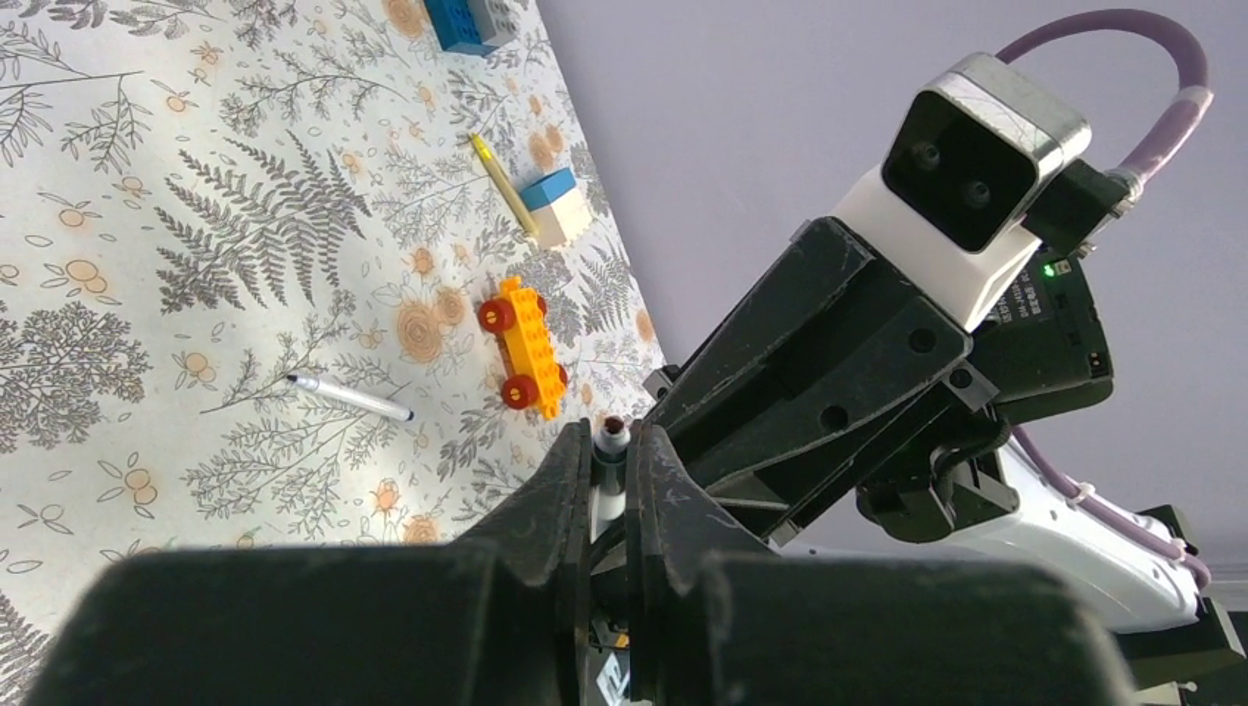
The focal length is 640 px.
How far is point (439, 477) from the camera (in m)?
0.43
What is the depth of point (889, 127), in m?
0.65
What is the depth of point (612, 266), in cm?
72.9
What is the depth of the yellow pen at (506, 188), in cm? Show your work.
Real size ≈ 10.2 cm
Endpoints: (472, 134), (535, 235)
Size in the image = √((535 − 472)² + (235 − 134)²) = 119 px
Depth = focal length × real size ÷ size in the image = 640 × 10.2 ÷ 119 = 54.9 cm
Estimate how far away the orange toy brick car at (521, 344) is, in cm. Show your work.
Real size ≈ 11.5 cm
Endpoints: (503, 282), (544, 417)
Size in the image = √((544 − 503)² + (417 − 282)²) = 141 px
Depth = focal length × real size ÷ size in the image = 640 × 11.5 ÷ 141 = 52.2 cm
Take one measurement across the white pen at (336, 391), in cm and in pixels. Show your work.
Real size ≈ 8.3 cm
Endpoints: (287, 376), (413, 416)
Size in the image = √((413 − 287)² + (416 − 376)²) = 132 px
